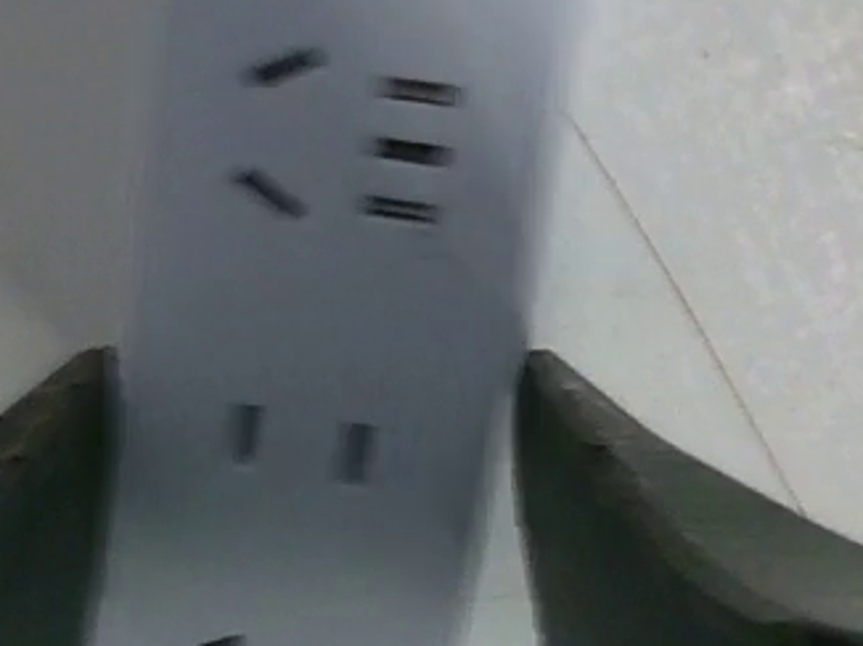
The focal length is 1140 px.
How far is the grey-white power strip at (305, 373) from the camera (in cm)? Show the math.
Real size ~ 4.2 cm
Opposite edges: (122, 349), (505, 400)
Size in pixels = sqrt((505 - 122)**2 + (400 - 349)**2) = 386 px
Depth = focal length * real size / size in pixels = 1140 * 4.2 / 386 = 12.4 cm
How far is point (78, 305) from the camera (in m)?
0.155
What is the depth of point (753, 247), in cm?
14.5
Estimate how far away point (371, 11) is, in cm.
11.5
